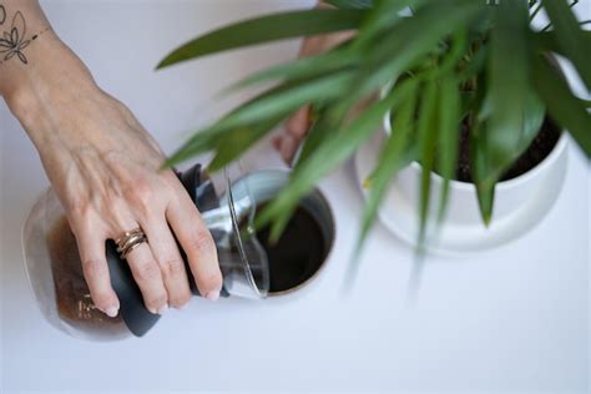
Operator: Depth to the black handle, please. Give it in meters.
Robot: 0.680 m
Operator: the depth at the point at [55, 151]? Give it in meters.
Robot: 0.706 m
Operator: Is the point at [559, 1] nearer the camera than the point at [547, 299] is? (yes/no)
Robot: yes
Operator: Range to the point at [258, 193]? Give it in meters.
Robot: 0.753 m
Operator: In the actual world, the black handle at [124, 271] is how far from the point at [547, 299]? Give it in meters.
Robot: 0.335 m
